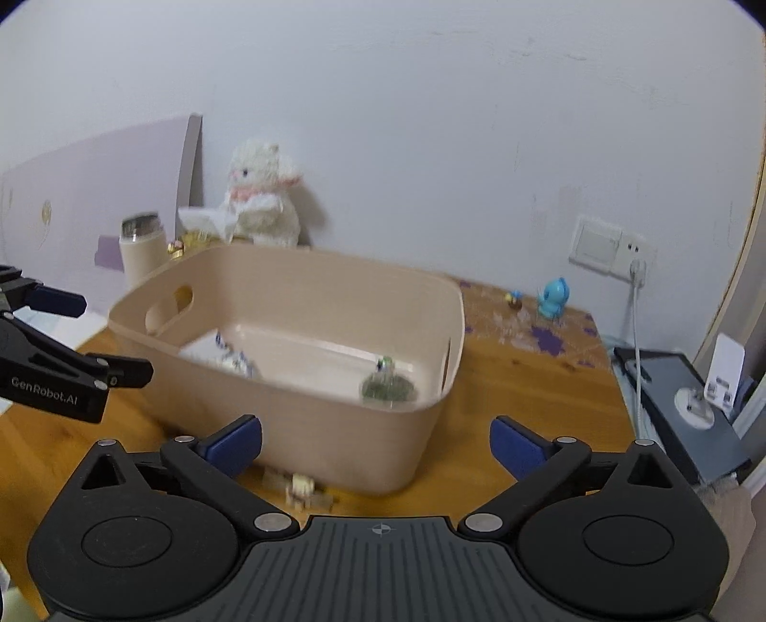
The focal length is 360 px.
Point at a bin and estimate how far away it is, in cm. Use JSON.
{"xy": [335, 286], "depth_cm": 39.3}
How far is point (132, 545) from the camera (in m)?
0.042
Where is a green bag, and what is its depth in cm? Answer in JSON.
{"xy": [388, 388], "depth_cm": 34.7}
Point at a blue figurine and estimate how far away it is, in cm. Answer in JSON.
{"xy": [553, 296], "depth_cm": 54.6}
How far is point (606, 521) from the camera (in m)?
0.050
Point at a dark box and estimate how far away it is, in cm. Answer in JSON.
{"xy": [672, 379], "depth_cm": 49.9}
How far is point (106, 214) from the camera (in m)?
0.707
